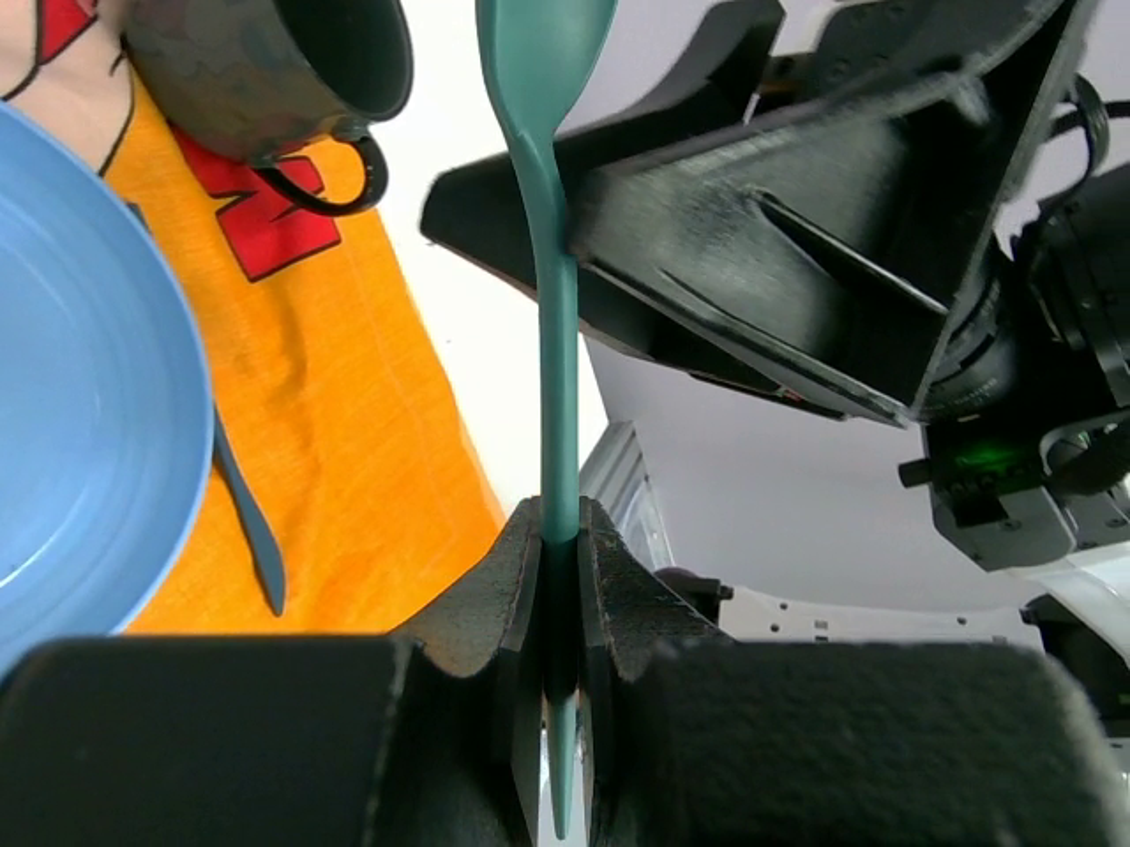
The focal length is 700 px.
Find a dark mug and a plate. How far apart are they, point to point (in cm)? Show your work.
Dark mug: at (260, 78), depth ≈ 27.3 cm
Plate: at (103, 369), depth ≈ 25.7 cm
Offset across the image ≈ 12.8 cm
Depth offset = 27.3 - 25.7 = 1.6 cm
Total distance = sqrt(offset across the image^2 + depth offset^2) = sqrt(12.8^2 + 1.6^2) = 12.9 cm
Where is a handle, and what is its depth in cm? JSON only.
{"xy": [366, 149], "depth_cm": 30.4}
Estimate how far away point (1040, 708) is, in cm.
3.2
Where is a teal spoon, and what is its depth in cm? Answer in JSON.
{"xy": [539, 44], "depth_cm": 9.7}
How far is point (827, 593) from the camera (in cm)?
80.6
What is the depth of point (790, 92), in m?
0.188
